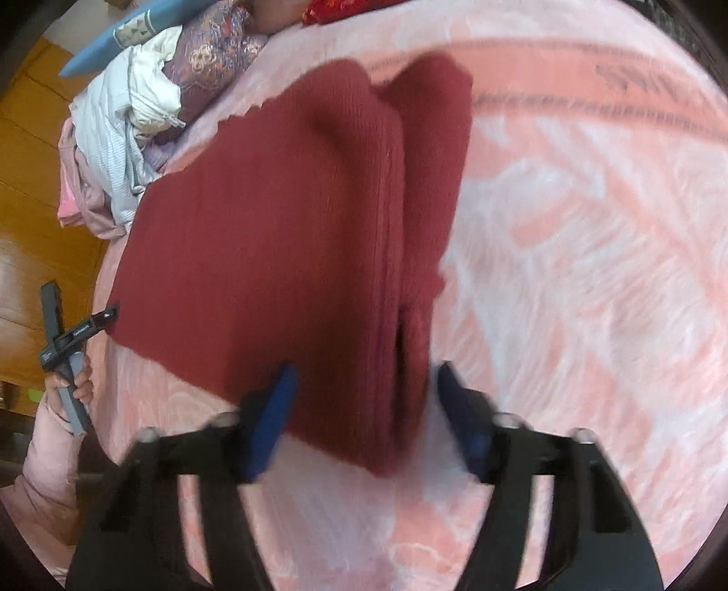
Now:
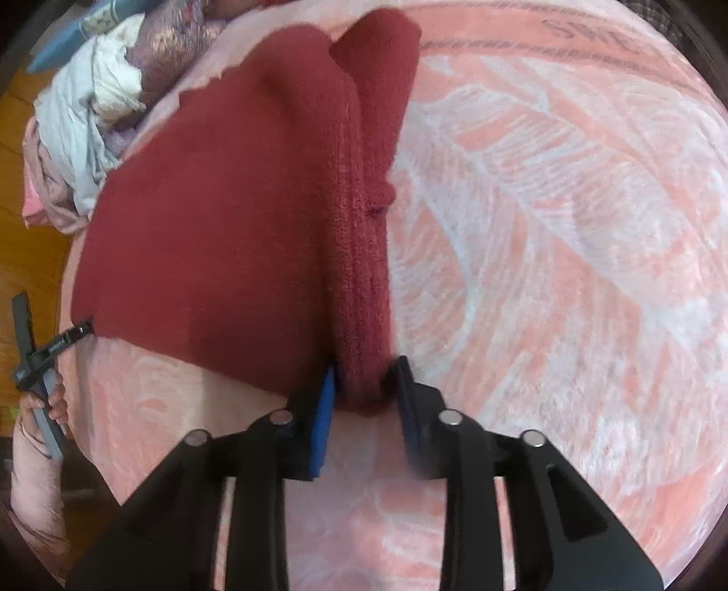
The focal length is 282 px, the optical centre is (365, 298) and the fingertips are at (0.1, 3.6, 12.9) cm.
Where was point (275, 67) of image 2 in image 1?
[319, 109]
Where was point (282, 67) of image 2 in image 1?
[326, 111]
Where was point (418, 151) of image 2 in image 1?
[469, 243]
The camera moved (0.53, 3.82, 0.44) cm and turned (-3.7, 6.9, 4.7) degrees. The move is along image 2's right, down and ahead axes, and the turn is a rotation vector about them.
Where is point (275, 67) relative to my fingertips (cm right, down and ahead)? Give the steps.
In image 1: (319, 109)
Lens distortion: too large to triangulate
Depth by eye ≈ 17.0 cm
Right of the camera ≈ -7.7 cm
Down from the camera ≈ -19.8 cm
Offset = (right, down, depth) − fingertips = (-7.7, -19.8, 17.0) − (0.1, 3.6, 12.9) = (-7.8, -23.4, 4.1) cm
Is that point where the fingertips would close? no
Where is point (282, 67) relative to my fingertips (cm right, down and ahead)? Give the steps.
In image 1: (326, 111)
Lens distortion: too large to triangulate
Depth by eye ≈ 16.1 cm
Right of the camera ≈ -6.7 cm
Down from the camera ≈ -18.5 cm
Offset = (right, down, depth) − fingertips = (-6.7, -18.5, 16.1) − (0.1, 3.6, 12.9) = (-6.8, -22.1, 3.2) cm
Is that point where the fingertips would close? no
